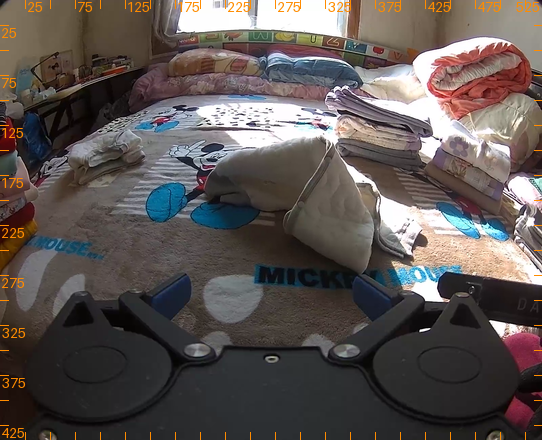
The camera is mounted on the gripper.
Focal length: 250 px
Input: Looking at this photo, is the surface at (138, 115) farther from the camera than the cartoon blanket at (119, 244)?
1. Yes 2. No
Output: 1
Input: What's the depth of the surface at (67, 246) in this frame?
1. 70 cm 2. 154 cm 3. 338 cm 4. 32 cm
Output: 4
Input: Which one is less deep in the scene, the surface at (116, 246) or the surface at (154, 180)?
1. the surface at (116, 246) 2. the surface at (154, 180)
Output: 1
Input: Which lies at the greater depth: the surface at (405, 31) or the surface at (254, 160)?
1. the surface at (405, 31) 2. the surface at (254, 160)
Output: 1
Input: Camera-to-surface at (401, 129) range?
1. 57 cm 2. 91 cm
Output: 1
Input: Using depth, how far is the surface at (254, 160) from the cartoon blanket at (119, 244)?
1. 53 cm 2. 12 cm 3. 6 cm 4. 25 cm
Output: 4
